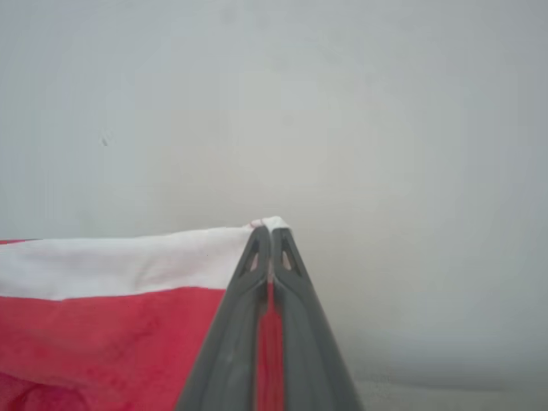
> Depth reading at point (x=277, y=51) (centimetres)?
28.5 cm.
> Compute the depth of point (x=86, y=36) in camera coordinates. I need it in centimetres.
32.2 cm.
> Find the distance between point (x=455, y=79) and point (x=325, y=181). I need it in centimetres.
16.0 cm.
> Tell me the distance between point (x=467, y=121) and point (x=86, y=36). I need it in centimetres.
41.7 cm.
> Camera distance of point (x=451, y=232) (centimetres)?
32.7 cm.
> Which one is farther, camera-wise: point (x=455, y=79) or point (x=325, y=181)?
Point (x=325, y=181).
> what's the real distance point (x=451, y=232) to point (x=241, y=54)
I need it in centimetres.
30.9 cm.
